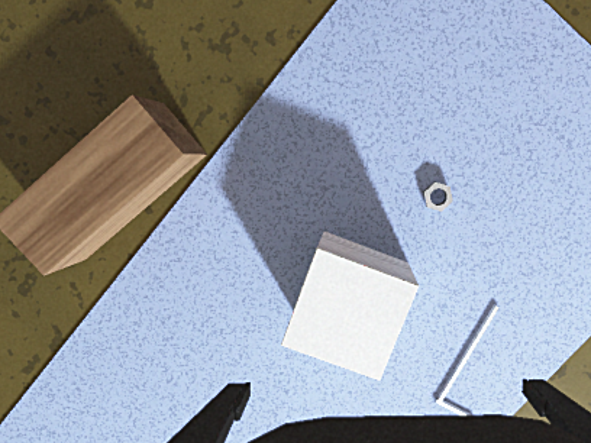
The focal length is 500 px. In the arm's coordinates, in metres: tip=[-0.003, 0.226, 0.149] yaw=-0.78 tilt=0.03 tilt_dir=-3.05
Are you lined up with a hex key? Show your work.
Hex key: at (462, 362)
Going straight down, the gripper lands at: (377, 313)
Error right in the picture ~ 0.046 m
Error up in the picture ~ -0.041 m
Picture right, in the arm's axes = (cos(yaw), sin(yaw)) = (cos(-0.78), sin(-0.78)) = (0.711, -0.703)
Picture up, in the arm's axes = (-sin(yaw), cos(yaw)) = (0.703, 0.711)
Move = error right * picture right + error up * picture up = 0.046 * (0.711, -0.703) + (-0.041) * (0.703, 0.711) = (0.004, -0.061) m
Goal = tip + move = (-0.003, 0.226) + (0.004, -0.061) = (0.001, 0.165) m
Length of the move = sqrt(0.004**2 + (-0.061)**2) = 0.061 m
Lined up (within 0.02 m)? 0.061 >= 0.02, so no
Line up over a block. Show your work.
Block: at (351, 306)
Going straight down, the gripper lands at: (377, 313)
Error right in the picture ~ -0.011 m
Error up in the picture ~ 0.003 m
Picture right, in the arm's axes = (cos(yaw), sin(yaw)) = (cos(-0.78), sin(-0.78)) = (0.711, -0.703)
Picture up, in the arm's axes = (-sin(yaw), cos(yaw)) = (0.703, 0.711)
Move = error right * picture right + error up * picture up = -0.011 * (0.711, -0.703) + 0.003 * (0.703, 0.711) = (-0.006, 0.010) m
Goal = tip + move = (-0.003, 0.226) + (-0.006, 0.010) = (-0.009, 0.236) m
Length of the move = sqrt((-0.006)**2 + 0.010**2) = 0.012 m
Lined up before the move (within 0.02 m)? 0.012 < 0.02, so yes
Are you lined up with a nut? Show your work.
Nut: at (446, 196)
Going straight down, the gripper lands at: (377, 313)
Error right in the picture ~ 0.034 m
Error up in the picture ~ 0.046 m
Picture right, in the arm's axes = (cos(yaw), sin(yaw)) = (cos(-0.78), sin(-0.78)) = (0.711, -0.703)
Picture up, in the arm's axes = (-sin(yaw), cos(yaw)) = (0.703, 0.711)
Move = error right * picture right + error up * picture up = 0.034 * (0.711, -0.703) + 0.046 * (0.703, 0.711) = (0.057, 0.009) m
Goal = tip + move = (-0.003, 0.226) + (0.057, 0.009) = (0.054, 0.235) m
Length of the move = sqrt(0.057**2 + 0.009**2) = 0.058 m
Lined up (within 0.02 m)? 0.058 >= 0.02, so no
